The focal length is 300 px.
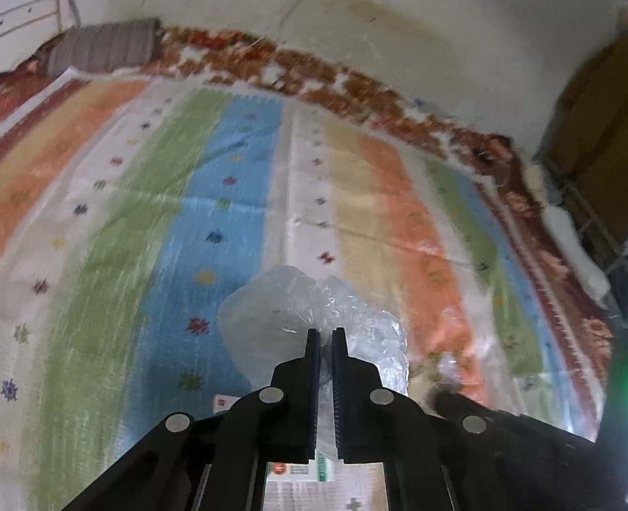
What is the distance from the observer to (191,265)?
1.023 feet

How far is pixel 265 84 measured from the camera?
2.268 ft

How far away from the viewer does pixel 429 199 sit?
614 millimetres

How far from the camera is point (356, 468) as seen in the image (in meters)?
0.221

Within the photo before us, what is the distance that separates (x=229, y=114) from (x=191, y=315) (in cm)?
45.0

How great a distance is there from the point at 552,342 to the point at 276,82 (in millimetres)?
918

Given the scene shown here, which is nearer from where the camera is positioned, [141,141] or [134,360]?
[134,360]

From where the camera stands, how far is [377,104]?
838 mm

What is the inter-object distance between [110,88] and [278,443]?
785mm

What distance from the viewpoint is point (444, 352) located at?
35.3 centimetres

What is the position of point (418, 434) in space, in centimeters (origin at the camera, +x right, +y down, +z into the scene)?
(2.4, 4.2, 5.8)

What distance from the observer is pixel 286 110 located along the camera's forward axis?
0.634 m

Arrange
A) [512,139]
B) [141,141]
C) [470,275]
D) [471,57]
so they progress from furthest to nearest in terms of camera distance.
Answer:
1. [512,139]
2. [471,57]
3. [470,275]
4. [141,141]

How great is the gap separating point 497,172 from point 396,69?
0.509m

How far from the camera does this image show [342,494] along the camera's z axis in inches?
7.84

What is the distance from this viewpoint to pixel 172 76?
613 millimetres

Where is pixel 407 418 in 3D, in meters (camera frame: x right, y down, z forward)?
(0.023, 0.041, 0.064)

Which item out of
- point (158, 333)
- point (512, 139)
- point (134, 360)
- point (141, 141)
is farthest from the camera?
point (512, 139)

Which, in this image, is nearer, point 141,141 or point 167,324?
point 167,324

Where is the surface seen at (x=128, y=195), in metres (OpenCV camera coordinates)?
(-0.250, -0.083, 0.340)

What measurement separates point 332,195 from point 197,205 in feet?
0.712

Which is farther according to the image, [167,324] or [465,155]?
[465,155]

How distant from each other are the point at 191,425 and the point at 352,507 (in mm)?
227
